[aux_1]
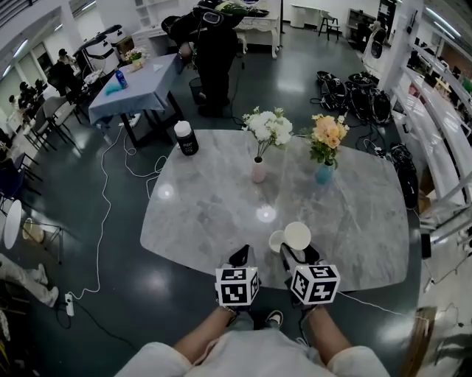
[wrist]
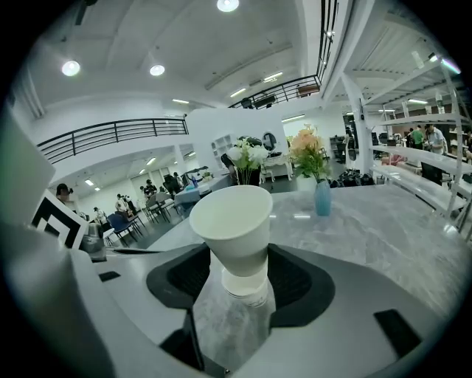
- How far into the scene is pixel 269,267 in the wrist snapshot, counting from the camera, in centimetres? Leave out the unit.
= 8.3
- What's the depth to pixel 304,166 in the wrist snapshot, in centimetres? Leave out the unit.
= 32.6
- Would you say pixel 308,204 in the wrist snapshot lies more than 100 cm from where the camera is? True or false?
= False
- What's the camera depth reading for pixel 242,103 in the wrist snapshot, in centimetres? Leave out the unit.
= 448.2
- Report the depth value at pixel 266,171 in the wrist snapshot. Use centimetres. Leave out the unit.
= 341.2
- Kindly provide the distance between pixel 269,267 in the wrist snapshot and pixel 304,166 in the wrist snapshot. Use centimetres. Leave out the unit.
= 33.9
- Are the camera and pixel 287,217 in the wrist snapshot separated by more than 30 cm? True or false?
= True
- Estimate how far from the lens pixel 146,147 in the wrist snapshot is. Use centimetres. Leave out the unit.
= 315.2
